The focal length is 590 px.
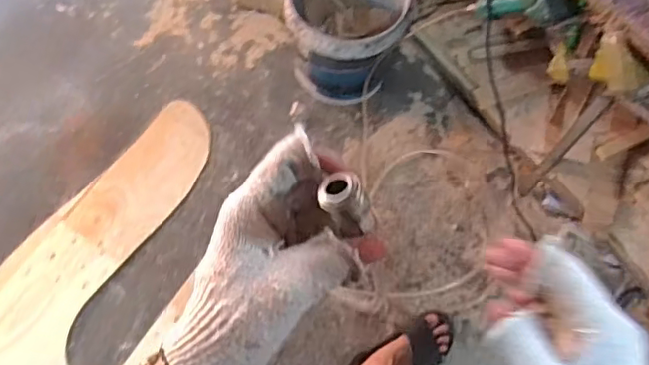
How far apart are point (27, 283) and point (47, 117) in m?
0.425

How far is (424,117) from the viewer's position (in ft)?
4.995

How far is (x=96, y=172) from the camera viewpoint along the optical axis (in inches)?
57.86

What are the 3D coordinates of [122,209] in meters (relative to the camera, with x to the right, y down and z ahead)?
(-0.483, 0.064, 1.388)

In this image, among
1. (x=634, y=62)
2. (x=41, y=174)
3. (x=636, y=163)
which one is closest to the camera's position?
(x=634, y=62)

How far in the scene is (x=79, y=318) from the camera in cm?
133.9

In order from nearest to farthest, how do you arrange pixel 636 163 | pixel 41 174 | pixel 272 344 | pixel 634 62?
pixel 272 344, pixel 634 62, pixel 636 163, pixel 41 174

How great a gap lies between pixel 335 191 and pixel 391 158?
118.2 centimetres

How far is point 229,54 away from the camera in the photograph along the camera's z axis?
5.078 feet

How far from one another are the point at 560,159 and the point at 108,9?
121.5 centimetres

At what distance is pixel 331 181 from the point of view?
1.042ft

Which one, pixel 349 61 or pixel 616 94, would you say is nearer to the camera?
pixel 616 94

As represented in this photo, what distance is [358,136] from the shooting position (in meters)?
1.497

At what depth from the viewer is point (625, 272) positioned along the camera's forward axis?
4.336ft

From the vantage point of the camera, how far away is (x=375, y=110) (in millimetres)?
1526

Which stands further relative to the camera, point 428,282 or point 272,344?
point 428,282

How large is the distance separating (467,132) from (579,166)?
318 millimetres

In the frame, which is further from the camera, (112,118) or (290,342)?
(112,118)

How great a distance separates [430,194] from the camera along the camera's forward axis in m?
1.442

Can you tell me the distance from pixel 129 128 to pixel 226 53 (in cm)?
32.4

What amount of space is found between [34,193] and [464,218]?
1051 millimetres

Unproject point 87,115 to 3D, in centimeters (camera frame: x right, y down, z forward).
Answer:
(-61.8, -17.6, 149.4)

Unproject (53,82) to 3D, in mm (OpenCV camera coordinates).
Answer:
(-719, -266, 1511)
